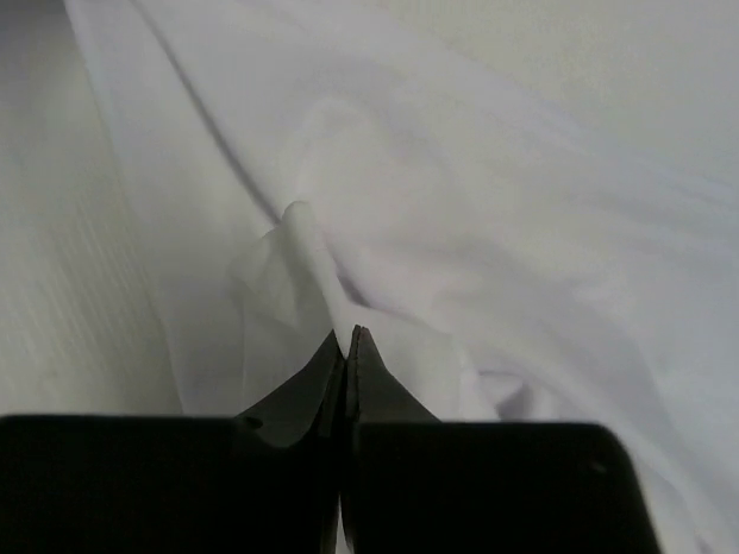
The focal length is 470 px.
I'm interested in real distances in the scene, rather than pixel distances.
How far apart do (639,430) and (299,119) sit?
245mm

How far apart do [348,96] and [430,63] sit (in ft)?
0.150

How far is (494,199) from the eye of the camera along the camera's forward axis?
23.9cm

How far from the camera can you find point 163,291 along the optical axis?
21.0 cm

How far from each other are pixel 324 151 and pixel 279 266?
0.059m

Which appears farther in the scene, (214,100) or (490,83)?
(490,83)

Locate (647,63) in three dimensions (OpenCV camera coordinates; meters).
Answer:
(0.154, -0.118, 0.256)

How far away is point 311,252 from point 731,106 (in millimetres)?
255

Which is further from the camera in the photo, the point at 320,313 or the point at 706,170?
the point at 706,170

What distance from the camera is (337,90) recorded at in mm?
225

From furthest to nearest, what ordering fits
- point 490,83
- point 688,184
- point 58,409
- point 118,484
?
point 688,184, point 490,83, point 58,409, point 118,484

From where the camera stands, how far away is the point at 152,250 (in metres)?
0.209

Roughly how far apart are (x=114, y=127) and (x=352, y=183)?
0.358ft

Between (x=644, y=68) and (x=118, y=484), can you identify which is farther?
(x=644, y=68)

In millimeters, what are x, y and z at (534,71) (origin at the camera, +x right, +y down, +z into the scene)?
(86, -107, 244)

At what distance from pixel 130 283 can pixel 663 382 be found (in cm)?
28.2

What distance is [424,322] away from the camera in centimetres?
23.0

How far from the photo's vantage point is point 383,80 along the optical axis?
0.752 ft

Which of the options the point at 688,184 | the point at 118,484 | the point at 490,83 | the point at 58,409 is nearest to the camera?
the point at 118,484

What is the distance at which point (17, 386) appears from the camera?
199mm

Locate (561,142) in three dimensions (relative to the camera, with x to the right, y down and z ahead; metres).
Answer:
(0.101, -0.071, 0.246)

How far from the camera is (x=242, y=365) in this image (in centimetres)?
21.5

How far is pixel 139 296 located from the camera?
0.208 metres
